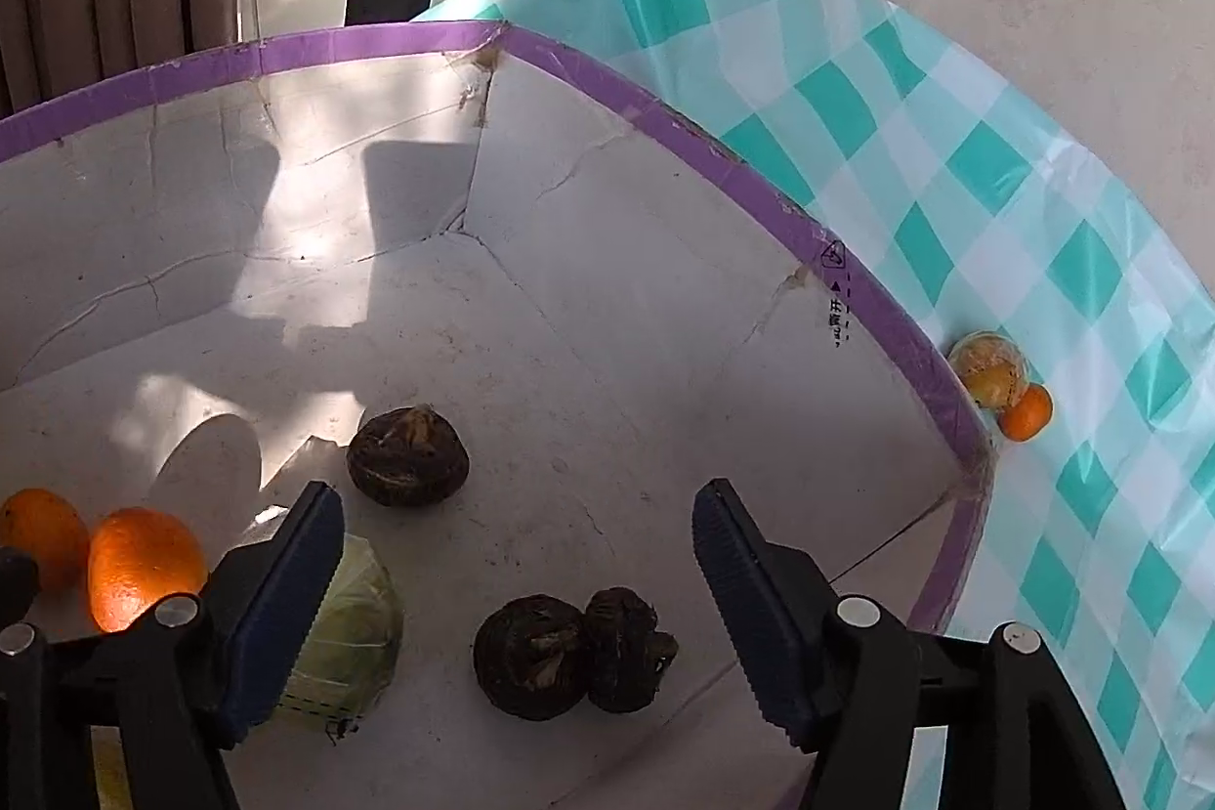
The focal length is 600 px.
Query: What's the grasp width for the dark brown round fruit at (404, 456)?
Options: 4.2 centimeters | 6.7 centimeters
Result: 4.2 centimeters
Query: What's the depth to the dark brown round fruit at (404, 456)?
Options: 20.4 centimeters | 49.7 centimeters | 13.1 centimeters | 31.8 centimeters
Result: 20.4 centimeters
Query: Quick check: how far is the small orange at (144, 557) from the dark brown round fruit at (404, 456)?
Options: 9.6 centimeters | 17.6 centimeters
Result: 9.6 centimeters
